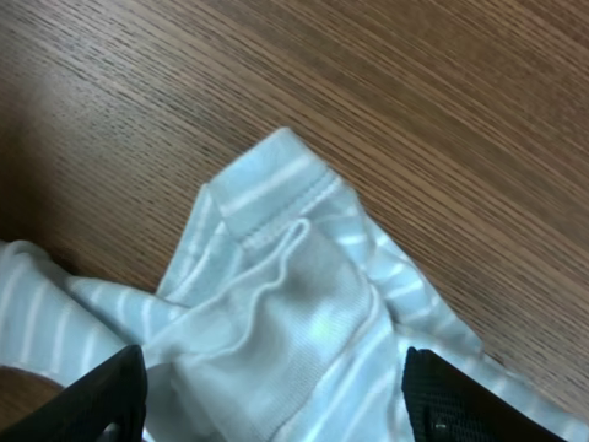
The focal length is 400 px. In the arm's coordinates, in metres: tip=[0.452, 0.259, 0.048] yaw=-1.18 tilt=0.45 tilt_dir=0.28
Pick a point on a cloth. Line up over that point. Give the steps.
Cloth: pixel (281, 321)
Where the gripper would land: (278, 324)
Error right in the image ≈ 0.002 m
Error up in the image ≈ 0.001 m
Image right, in the arm's axes = (cos(yaw), sin(yaw)) = (cos(-1.18), sin(-1.18)) = (0.381, -0.925)
Image up, in the arm's axes = (-sin(yaw), cos(yaw)) = (0.925, 0.381)
Move = error right × image right + error up × image up = 0.002 × (0.381, -0.925) + 0.001 × (0.925, 0.381) = (0.002, -0.001) m
Target = tip + move = (0.452, 0.259) + (0.002, -0.001) = (0.454, 0.258) m
Length of the move = √(0.002² + (-0.001)²) = 0.002 m
Lined up to begin with (within 0.02 m)? 0.002 < 0.02, so yes
